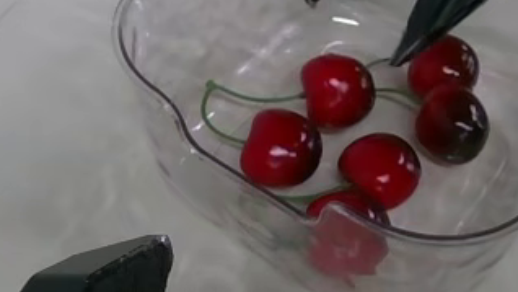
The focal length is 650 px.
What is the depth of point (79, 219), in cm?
24.2
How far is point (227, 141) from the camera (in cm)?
27.1
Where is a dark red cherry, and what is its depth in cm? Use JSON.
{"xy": [284, 142], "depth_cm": 25.3}
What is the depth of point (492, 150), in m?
0.277
